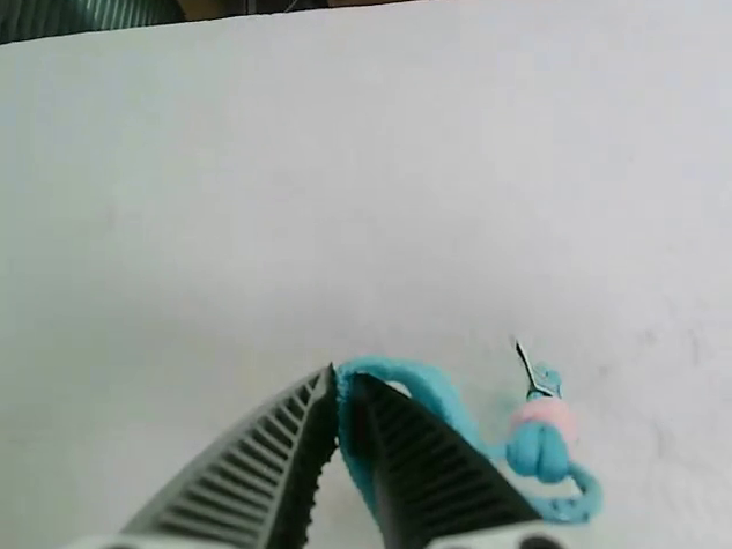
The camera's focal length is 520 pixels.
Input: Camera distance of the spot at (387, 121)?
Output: About 277 mm.
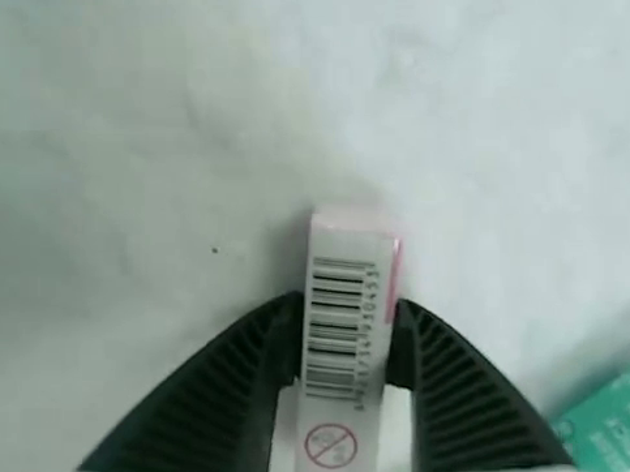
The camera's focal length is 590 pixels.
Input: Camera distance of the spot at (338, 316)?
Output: About 122 mm.
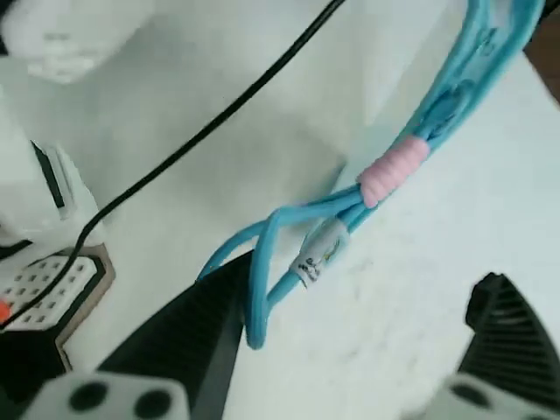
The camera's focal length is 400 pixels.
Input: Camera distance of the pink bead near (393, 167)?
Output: About 176 mm.
